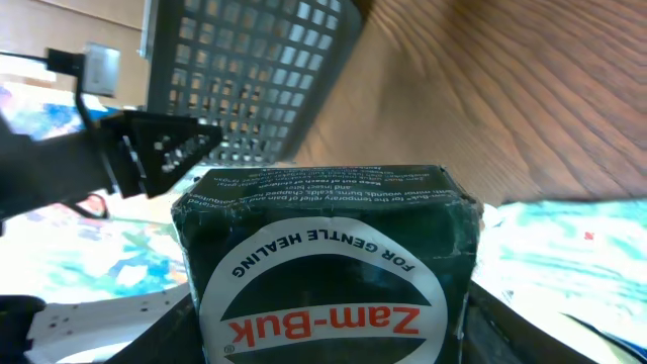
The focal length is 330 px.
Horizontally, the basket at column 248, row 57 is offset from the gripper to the left.
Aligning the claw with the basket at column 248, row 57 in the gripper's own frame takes 10.3 cm to the left and 3.9 cm up.
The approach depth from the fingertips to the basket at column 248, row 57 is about 40.9 cm.
